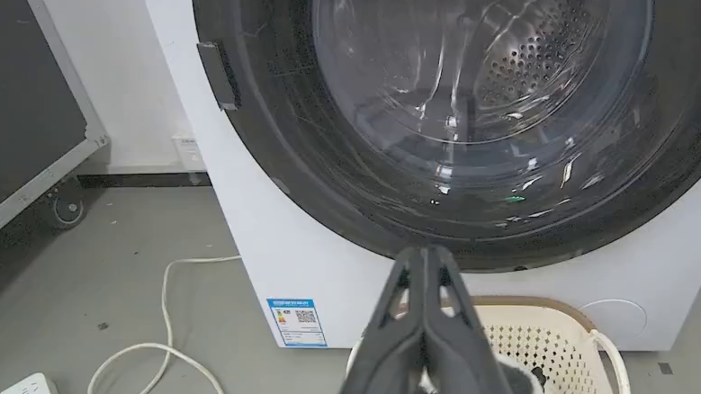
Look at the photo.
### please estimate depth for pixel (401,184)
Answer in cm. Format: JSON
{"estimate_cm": 48.2}

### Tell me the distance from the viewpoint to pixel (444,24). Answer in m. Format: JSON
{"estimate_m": 0.426}

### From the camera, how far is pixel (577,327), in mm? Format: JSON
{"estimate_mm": 499}

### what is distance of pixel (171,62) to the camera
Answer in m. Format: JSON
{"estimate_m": 0.474}

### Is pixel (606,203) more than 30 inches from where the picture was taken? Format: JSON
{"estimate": false}

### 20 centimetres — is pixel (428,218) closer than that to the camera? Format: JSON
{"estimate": false}

